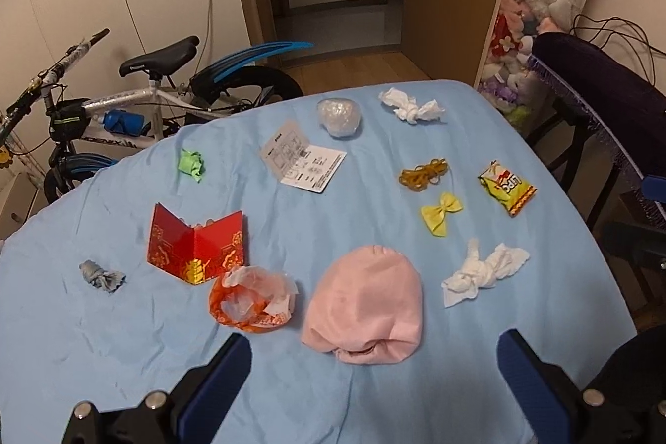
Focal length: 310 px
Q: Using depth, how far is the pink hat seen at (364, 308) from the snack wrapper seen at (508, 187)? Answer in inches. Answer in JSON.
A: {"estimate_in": 10.4}
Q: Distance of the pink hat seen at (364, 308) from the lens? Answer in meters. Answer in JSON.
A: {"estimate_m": 0.281}
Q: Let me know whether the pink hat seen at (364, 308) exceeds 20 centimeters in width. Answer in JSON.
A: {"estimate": false}
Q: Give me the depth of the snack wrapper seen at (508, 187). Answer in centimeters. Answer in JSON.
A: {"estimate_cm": 38.9}
